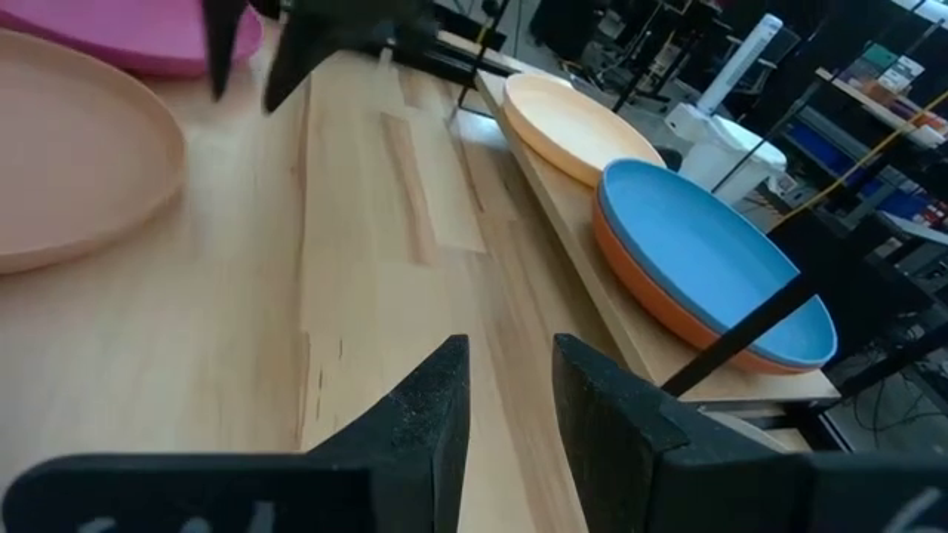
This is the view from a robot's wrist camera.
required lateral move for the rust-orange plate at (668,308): right
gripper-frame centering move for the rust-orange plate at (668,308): right 4.2 in, then down 2.6 in
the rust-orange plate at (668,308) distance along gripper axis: 6.4 in
